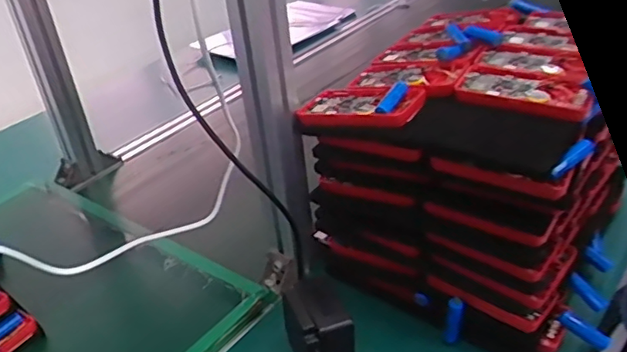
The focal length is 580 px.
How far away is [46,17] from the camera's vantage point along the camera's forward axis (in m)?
0.834

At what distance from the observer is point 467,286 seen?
581 mm

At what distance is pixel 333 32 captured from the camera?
151.5 cm

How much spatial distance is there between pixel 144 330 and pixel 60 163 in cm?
37.3

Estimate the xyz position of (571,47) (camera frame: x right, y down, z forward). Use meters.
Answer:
(0.276, -0.137, 0.618)

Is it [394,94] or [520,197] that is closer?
[520,197]

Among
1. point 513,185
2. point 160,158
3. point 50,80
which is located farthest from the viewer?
point 160,158

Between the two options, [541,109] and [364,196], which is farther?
[364,196]

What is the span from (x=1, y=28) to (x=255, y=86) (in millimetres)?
509

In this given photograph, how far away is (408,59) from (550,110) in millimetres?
197

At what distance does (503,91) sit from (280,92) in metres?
0.216

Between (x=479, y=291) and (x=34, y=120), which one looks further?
(x=34, y=120)

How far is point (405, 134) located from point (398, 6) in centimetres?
115.1

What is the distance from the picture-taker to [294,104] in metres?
0.600

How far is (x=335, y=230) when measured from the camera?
66.5cm

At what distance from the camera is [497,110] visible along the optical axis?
21.79 inches

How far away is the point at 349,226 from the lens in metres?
0.648

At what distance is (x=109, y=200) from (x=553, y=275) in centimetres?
72.3

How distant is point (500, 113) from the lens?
552mm

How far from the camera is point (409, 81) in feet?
1.977

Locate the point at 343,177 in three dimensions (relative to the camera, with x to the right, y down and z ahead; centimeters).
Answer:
(3.2, 0.2, 61.7)

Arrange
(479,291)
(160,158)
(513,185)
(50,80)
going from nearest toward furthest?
(513,185) < (479,291) < (50,80) < (160,158)

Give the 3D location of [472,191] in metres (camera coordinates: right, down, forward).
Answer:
(0.148, 0.014, 0.539)
